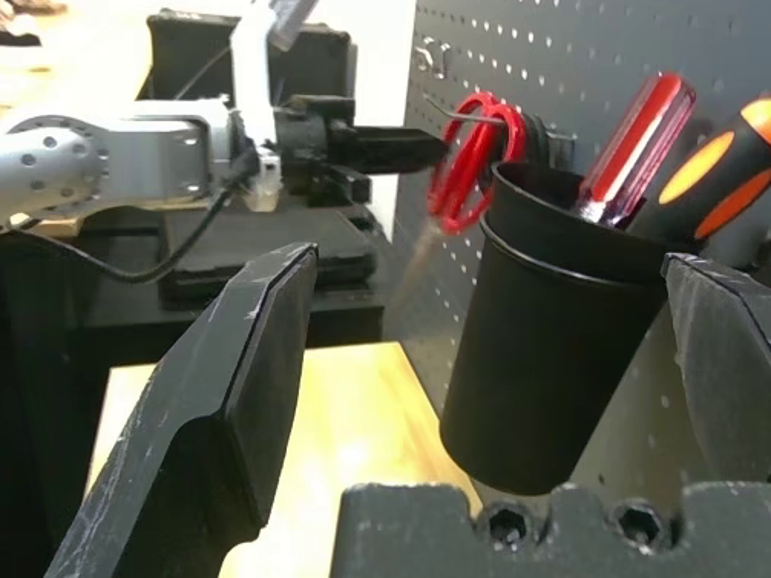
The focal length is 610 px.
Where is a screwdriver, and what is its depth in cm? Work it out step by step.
Position in the image: (744, 158)
Edges: (695, 153), (746, 208)
Span in the image = √((746 - 695)² + (208 - 153)²) = 75 px
Physical span ≈ 2.4 cm
Depth = focal length × physical span / span in the image = 610 × 2.4 / 75 = 19.5 cm
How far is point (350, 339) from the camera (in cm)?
96.5
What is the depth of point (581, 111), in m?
0.35
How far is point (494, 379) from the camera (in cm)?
22.9
